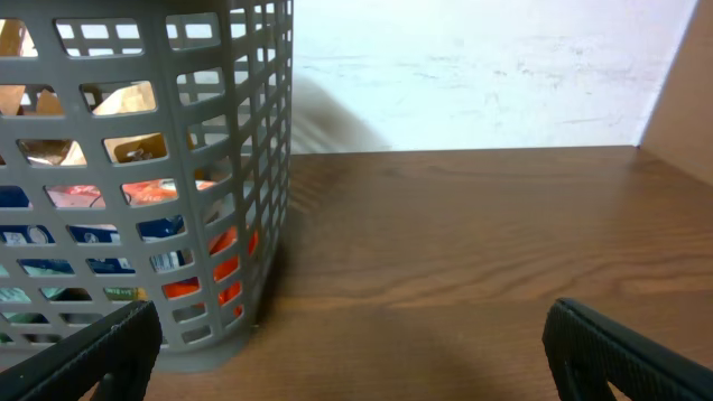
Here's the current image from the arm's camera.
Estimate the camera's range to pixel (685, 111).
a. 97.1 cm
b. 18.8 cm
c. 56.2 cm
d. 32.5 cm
c

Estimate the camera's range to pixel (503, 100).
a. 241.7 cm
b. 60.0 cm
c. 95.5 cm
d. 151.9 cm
b

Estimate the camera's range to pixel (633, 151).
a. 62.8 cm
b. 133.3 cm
a

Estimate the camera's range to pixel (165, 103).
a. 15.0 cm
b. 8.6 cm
a

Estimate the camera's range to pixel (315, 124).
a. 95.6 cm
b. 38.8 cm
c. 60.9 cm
c

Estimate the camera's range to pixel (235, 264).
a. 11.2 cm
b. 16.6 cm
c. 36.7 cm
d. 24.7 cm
d

